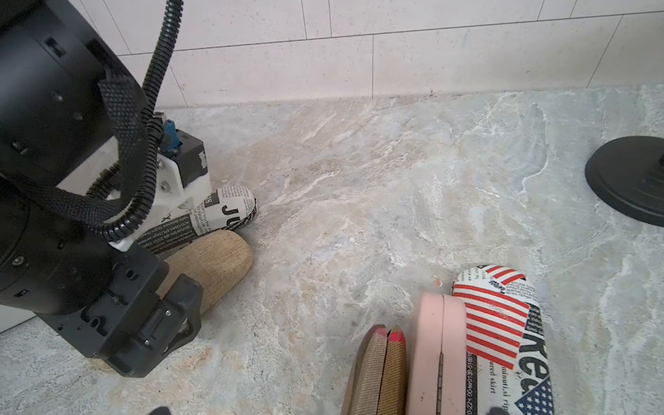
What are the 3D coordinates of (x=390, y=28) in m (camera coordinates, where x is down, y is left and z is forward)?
(-0.233, -0.081, 0.474)

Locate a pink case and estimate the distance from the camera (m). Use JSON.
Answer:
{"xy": [433, 382], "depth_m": 0.176}

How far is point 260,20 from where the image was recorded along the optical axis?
491 mm

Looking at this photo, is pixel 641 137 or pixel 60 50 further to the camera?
pixel 641 137

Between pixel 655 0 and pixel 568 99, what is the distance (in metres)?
0.124

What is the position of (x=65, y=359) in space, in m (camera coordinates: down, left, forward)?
(0.136, 0.256, 0.282)

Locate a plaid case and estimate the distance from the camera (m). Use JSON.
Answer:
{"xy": [374, 406], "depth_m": 0.179}

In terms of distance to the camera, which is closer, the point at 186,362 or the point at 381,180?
the point at 186,362

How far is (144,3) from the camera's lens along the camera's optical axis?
497 mm

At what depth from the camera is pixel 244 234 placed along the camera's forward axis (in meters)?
0.361

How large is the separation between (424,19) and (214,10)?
0.995ft

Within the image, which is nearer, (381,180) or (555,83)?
(381,180)

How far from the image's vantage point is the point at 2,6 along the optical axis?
12.0cm

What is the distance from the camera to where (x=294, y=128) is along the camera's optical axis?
484 mm

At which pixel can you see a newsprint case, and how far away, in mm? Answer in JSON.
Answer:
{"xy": [224, 209], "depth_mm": 337}

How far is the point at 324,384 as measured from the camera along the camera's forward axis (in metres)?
0.246

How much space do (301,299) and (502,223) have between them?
0.718 ft

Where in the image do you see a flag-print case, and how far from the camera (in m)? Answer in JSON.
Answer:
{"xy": [500, 333], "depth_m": 0.223}

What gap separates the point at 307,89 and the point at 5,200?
0.459m

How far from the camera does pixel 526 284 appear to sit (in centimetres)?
24.8

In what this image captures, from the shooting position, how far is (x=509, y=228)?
1.066 ft
